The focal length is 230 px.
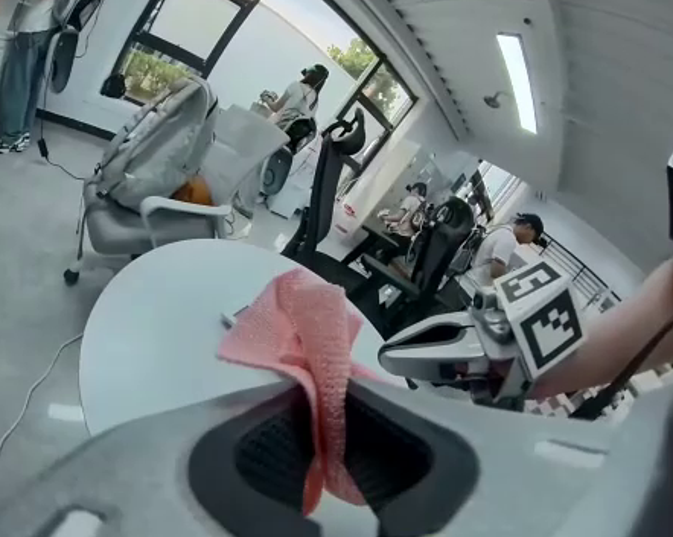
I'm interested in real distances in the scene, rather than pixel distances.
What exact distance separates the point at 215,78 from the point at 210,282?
287.5cm

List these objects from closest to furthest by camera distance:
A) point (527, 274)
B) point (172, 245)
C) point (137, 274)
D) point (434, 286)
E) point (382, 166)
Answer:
point (527, 274) → point (137, 274) → point (172, 245) → point (434, 286) → point (382, 166)

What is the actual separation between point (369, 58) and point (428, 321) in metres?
3.662

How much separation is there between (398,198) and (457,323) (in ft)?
11.091

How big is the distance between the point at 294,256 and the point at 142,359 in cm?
73.9

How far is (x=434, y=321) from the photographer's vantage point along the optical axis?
0.249 m

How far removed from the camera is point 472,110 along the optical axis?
9.431 feet

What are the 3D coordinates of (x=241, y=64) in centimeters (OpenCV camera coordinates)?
(-103.1, -227.1, 192.6)

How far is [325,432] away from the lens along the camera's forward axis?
87 millimetres

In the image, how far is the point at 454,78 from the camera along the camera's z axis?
2470mm

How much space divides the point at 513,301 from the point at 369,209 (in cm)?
325.4

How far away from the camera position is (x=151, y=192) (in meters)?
0.532

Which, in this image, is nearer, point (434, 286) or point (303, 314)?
point (303, 314)

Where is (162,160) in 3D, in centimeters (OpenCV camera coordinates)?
(-49.5, -31.1, 52.3)

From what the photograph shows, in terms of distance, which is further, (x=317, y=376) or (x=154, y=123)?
(x=154, y=123)

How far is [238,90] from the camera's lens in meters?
2.101

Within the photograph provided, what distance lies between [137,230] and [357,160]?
10.972ft

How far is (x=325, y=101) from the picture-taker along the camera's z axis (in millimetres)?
2633

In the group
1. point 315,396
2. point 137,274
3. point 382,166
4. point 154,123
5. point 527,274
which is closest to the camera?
point 315,396

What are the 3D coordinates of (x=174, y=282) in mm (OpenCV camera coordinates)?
(-213, 18, 265)

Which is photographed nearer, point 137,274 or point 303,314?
point 303,314

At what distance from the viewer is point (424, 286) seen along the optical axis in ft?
3.230

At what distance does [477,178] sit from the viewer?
4.251 metres
